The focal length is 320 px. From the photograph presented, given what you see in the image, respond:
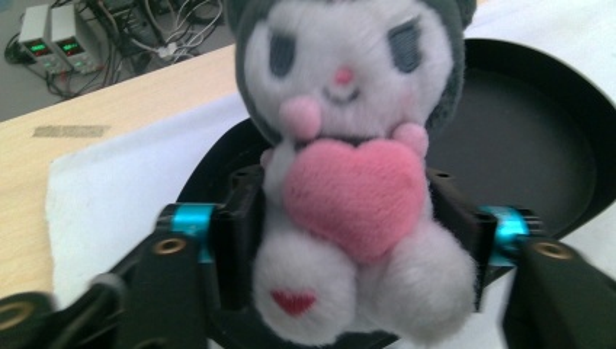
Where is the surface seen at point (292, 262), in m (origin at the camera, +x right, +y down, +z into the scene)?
(-0.003, 0.019, 0.068)

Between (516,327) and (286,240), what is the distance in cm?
5.3

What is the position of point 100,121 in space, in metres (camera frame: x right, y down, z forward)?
(-0.188, -0.048, 0.284)

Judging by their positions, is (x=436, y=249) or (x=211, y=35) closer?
(x=436, y=249)

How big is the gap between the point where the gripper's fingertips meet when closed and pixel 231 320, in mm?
113

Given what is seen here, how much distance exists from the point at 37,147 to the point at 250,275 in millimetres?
300

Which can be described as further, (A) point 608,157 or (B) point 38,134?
(B) point 38,134

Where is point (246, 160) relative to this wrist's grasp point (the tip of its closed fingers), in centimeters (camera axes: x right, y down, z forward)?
(-5.4, -1.7, 11.4)

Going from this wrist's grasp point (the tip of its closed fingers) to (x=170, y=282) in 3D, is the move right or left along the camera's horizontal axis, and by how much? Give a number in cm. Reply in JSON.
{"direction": "left", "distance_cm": 3.4}

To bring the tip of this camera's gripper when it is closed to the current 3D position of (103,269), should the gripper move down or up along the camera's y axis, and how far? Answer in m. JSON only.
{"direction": "down", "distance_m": 0.053}

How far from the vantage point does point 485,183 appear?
215 millimetres

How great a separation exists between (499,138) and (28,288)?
34.5 centimetres

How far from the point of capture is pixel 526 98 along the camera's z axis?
250 millimetres

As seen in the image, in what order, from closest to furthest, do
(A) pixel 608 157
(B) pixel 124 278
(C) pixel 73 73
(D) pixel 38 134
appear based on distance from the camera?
(B) pixel 124 278 → (A) pixel 608 157 → (D) pixel 38 134 → (C) pixel 73 73

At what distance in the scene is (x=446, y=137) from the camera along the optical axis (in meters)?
0.235

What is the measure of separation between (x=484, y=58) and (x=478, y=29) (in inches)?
2.38

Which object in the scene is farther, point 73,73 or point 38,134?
point 73,73

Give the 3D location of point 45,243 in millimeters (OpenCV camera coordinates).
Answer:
(-190, 50, 226)

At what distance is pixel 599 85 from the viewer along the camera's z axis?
10.08 inches

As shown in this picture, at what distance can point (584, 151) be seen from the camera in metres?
0.223

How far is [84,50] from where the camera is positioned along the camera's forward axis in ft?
3.823

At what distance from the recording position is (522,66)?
0.247 m

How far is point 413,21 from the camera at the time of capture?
7.4 centimetres

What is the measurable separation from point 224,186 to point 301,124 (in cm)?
15.4

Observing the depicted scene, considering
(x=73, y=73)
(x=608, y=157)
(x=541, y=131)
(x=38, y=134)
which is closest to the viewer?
(x=608, y=157)

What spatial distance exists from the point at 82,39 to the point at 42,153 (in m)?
1.184

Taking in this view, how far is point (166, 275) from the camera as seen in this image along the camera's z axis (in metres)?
0.057
